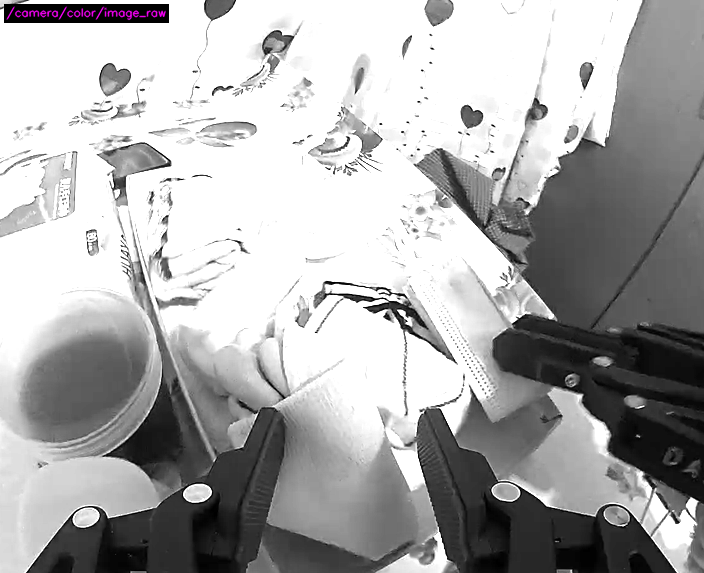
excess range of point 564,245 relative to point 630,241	14.0 cm.
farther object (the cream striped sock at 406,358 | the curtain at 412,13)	The curtain.
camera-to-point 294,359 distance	12.4 cm.
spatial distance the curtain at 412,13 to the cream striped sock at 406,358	49.8 cm.
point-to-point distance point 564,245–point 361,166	68.9 cm.
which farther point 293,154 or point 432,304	Point 293,154.
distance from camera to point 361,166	33.1 cm.
